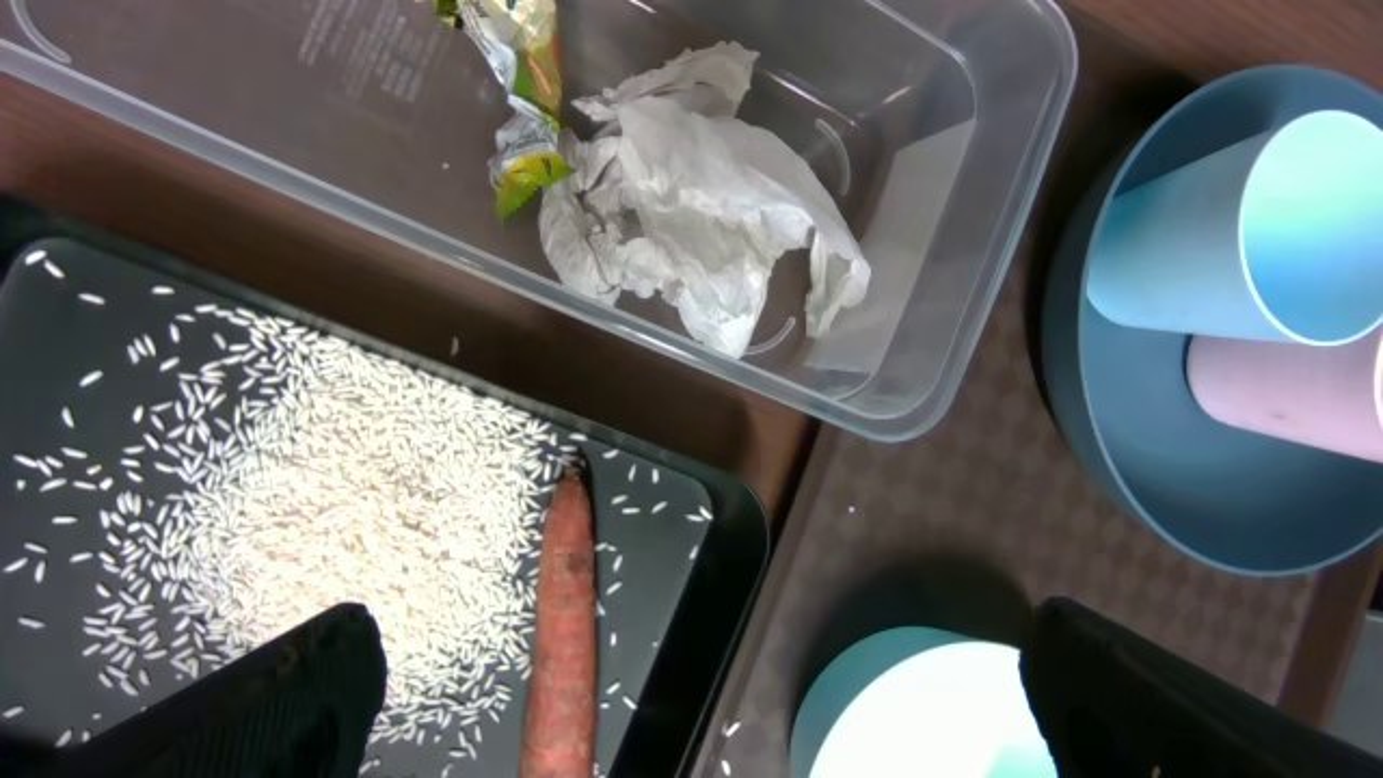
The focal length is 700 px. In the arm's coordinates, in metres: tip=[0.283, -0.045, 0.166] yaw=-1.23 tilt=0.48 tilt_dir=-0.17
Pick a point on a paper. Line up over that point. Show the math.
Paper: pixel (694, 197)
Spot straight below the gripper: (580, 463)
Error right in the image ≈ 0.030 m
Error up in the image ≈ 0.088 m
Image right, in the arm's axes = (cos(yaw), sin(yaw)) = (cos(-1.23), sin(-1.23)) = (0.334, -0.942)
Image up, in the arm's axes = (-sin(yaw), cos(yaw)) = (0.942, 0.334)
Move = error right × image right + error up × image up = 0.030 × (0.334, -0.942) + 0.088 × (0.942, 0.334) = (0.093, 0.001) m
New position = tip + move = (0.283, -0.045) + (0.093, 0.001) = (0.376, -0.044) m
Length of the move = √(0.093² + 0.001²) = 0.093 m
Lined up before moving (within 0.02 m)? 0.093 ≥ 0.02, so no
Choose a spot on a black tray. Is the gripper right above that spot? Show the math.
Black tray: pixel (679, 606)
Spot straight below the gripper: (580, 463)
Error right in the image ≈ 0.039 m
Error up in the image ≈ -0.057 m
Image right, in the arm's axes = (cos(yaw), sin(yaw)) = (cos(-1.23), sin(-1.23)) = (0.334, -0.942)
Image up, in the arm's axes = (-sin(yaw), cos(yaw)) = (0.942, 0.334)
Move = error right × image right + error up × image up = 0.039 × (0.334, -0.942) + (-0.057) × (0.942, 0.334) = (-0.041, -0.056) m
New position = tip + move = (0.283, -0.045) + (-0.041, -0.056) = (0.242, -0.101) m
Length of the move = √((-0.041)² + (-0.056)²) = 0.069 m
Lined up (within 0.02 m)? 0.069 ≥ 0.02, so no
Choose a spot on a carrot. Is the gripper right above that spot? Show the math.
Carrot: pixel (558, 727)
Spot straight below the gripper: (580, 463)
Error right in the image ≈ -0.009 m
Error up in the image ≈ -0.089 m
Image right, in the arm's axes = (cos(yaw), sin(yaw)) = (cos(-1.23), sin(-1.23)) = (0.334, -0.942)
Image up, in the arm's axes = (-sin(yaw), cos(yaw)) = (0.942, 0.334)
Move = error right × image right + error up × image up = -0.009 × (0.334, -0.942) + (-0.089) × (0.942, 0.334) = (-0.087, -0.021) m
New position = tip + move = (0.283, -0.045) + (-0.087, -0.021) = (0.196, -0.066) m
Length of the move = √((-0.087)² + (-0.021)²) = 0.089 m
Lined up (within 0.02 m)? 0.089 ≥ 0.02, so no
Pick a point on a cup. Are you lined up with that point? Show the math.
Cup: pixel (1237, 249)
Spot straight below the gripper: (580, 463)
Error right in the image ≈ 0.208 m
Error up in the image ≈ 0.077 m
Image right, in the arm's axes = (cos(yaw), sin(yaw)) = (cos(-1.23), sin(-1.23)) = (0.334, -0.942)
Image up, in the arm's axes = (-sin(yaw), cos(yaw)) = (0.942, 0.334)
Move = error right × image right + error up × image up = 0.208 × (0.334, -0.942) + 0.077 × (0.942, 0.334) = (0.142, -0.170) m
New position = tip + move = (0.283, -0.045) + (0.142, -0.170) = (0.425, -0.215) m
Length of the move = √(0.142² + (-0.170)²) = 0.222 m
Lined up (within 0.02 m)? 0.222 ≥ 0.02, so no
